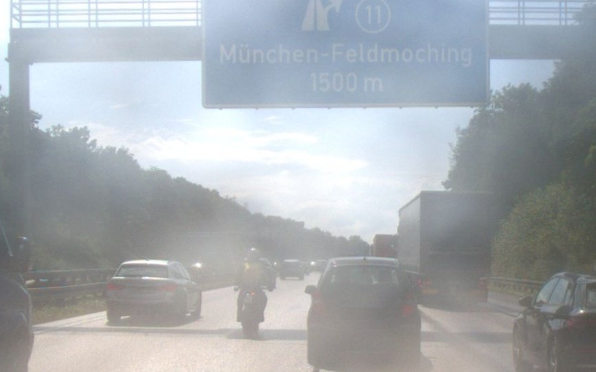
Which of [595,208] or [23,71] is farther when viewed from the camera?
[595,208]

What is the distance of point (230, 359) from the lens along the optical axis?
1709cm

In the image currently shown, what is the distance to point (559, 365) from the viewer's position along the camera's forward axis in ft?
42.6

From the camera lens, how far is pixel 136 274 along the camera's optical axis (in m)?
26.0

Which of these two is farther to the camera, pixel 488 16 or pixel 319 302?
pixel 488 16

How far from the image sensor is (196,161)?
3125cm

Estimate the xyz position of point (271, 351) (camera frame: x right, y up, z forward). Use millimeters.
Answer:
(-450, -2722, 18883)

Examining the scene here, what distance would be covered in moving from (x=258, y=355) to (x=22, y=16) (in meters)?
17.2

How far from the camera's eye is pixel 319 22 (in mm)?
30988

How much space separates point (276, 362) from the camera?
54.4 ft

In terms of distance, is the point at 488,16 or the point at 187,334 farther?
the point at 488,16

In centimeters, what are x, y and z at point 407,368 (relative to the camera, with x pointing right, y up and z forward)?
(161, -256, 1608)

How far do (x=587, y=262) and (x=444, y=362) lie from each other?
42.3 metres

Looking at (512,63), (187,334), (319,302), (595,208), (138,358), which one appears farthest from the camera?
(595,208)

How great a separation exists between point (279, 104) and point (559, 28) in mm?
8103

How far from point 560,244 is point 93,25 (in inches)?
1459

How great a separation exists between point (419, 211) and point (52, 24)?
46.6 ft

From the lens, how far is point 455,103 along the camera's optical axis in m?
30.7

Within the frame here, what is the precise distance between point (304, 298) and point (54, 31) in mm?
17749

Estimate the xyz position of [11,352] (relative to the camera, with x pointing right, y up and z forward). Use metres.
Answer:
(-2.82, -1.57, 11.03)

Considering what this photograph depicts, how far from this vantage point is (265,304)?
22696mm

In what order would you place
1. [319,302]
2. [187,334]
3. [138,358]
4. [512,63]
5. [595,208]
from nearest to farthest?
[319,302]
[138,358]
[187,334]
[512,63]
[595,208]

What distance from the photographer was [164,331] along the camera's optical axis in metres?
23.8
